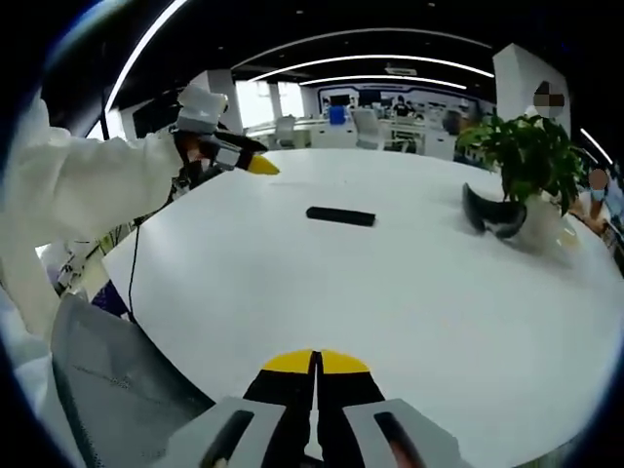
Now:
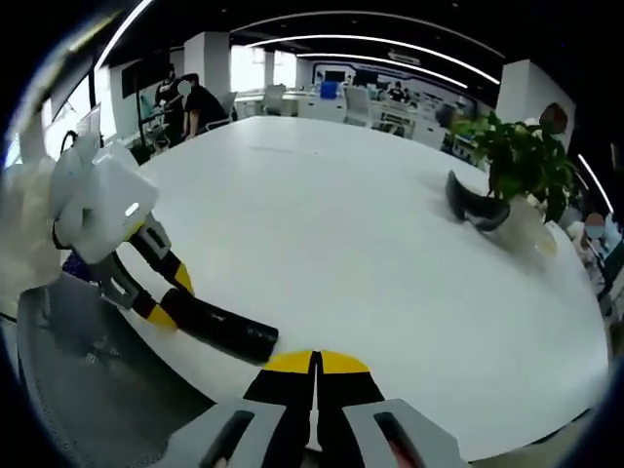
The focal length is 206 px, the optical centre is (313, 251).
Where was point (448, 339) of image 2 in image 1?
[475, 354]
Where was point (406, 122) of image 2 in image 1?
[416, 136]
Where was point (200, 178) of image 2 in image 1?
[223, 218]
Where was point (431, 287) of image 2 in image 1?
[456, 304]
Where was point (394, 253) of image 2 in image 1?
[417, 275]
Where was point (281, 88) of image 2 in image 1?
[290, 119]
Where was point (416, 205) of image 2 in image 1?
[435, 222]
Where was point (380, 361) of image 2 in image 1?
[408, 383]
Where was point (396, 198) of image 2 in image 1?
[414, 219]
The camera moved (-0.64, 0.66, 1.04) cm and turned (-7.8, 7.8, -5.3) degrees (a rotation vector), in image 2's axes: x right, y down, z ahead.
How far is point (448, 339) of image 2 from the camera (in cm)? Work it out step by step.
In image 1: (475, 354)
Lens distortion: too large to triangulate
Depth by eye ≈ 19.0 cm
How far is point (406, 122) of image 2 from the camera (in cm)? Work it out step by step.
In image 1: (416, 136)
Lens distortion: too large to triangulate
Depth by eye ≈ 202.2 cm
